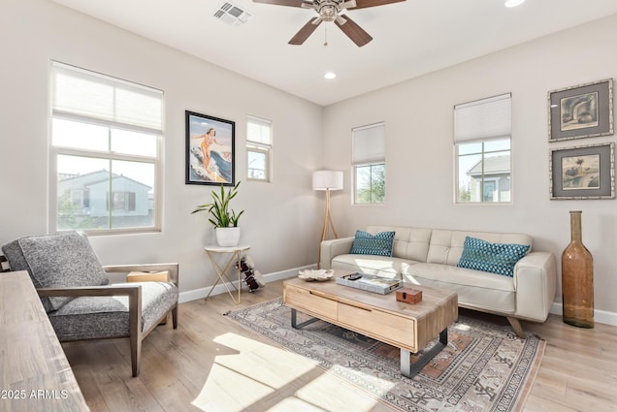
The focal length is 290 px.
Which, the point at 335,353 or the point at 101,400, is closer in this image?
the point at 101,400

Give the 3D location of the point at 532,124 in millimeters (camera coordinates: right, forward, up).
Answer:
(2370, 3105, 863)

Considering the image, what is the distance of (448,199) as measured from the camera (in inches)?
145

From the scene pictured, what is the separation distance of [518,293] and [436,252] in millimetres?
1084

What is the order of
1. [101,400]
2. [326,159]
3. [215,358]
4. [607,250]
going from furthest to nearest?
[326,159], [607,250], [215,358], [101,400]

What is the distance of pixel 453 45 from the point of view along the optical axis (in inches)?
125

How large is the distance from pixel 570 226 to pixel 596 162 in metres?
0.65

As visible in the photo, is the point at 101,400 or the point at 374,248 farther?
the point at 374,248

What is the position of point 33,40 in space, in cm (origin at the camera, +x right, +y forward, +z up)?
(-230, 247, 139)

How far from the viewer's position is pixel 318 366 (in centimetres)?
203

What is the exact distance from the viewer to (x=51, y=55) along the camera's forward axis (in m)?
2.55

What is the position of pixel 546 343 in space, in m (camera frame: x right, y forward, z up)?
(1.90, 2.34, -1.10)

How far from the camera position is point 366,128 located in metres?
4.55

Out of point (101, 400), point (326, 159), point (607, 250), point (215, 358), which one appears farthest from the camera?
point (326, 159)

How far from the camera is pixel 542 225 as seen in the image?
9.96 feet

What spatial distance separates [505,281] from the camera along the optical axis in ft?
8.25

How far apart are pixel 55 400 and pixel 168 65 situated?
3511mm

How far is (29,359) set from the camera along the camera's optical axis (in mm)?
630

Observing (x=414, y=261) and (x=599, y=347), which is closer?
(x=599, y=347)

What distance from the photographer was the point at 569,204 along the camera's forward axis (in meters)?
2.90

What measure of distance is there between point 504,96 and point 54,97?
177 inches

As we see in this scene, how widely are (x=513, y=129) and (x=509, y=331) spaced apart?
210 cm

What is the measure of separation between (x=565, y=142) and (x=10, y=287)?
429 centimetres
